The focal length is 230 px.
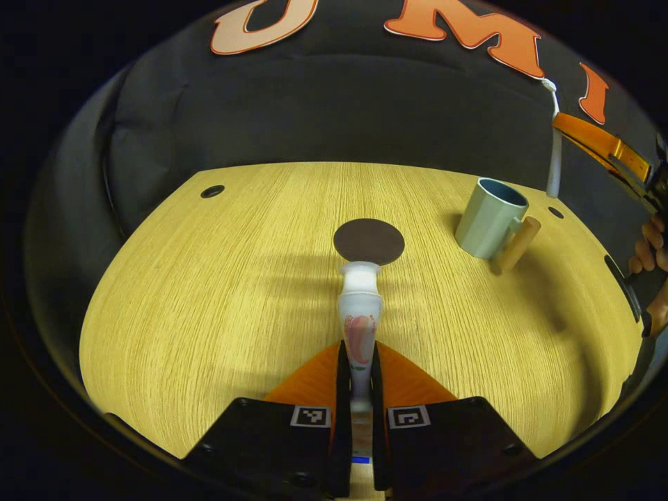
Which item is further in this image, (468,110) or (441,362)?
(468,110)

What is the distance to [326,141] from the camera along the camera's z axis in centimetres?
51.1

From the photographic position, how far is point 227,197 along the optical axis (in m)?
0.421

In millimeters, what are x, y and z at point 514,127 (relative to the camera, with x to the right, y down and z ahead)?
(494, -413, 379)

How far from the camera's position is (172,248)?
0.310 meters

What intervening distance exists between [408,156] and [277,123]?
1.180 ft

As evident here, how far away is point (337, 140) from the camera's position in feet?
1.662

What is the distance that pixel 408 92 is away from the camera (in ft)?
1.236

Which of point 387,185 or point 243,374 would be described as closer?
point 243,374

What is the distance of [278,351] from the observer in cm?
19.2

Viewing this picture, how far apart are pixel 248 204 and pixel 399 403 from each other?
41.0cm

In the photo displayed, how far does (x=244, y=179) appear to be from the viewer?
1.577 feet

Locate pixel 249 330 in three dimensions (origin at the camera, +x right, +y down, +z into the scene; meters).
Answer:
(-0.091, 0.094, 0.209)

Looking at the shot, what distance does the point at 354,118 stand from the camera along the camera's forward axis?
455mm

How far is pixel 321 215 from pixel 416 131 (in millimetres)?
378

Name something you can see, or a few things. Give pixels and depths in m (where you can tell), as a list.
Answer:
- wooden handle (520,244)
- white slim toothbrush (553,163)
- pale wooden desktop (207,292): 0.245 m
- dark round flat coaster (369,241)

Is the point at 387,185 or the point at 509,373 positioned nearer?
the point at 509,373

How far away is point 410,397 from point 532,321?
0.835 feet
